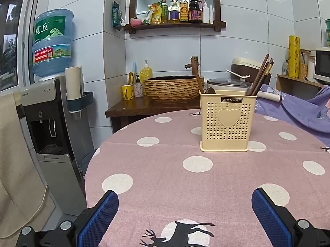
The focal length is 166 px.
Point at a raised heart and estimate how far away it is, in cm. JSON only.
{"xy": [227, 120], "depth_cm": 40.1}
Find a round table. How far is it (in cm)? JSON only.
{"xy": [240, 176], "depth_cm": 34.2}
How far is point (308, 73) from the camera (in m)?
0.92
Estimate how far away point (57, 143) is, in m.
0.73
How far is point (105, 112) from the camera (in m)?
0.87
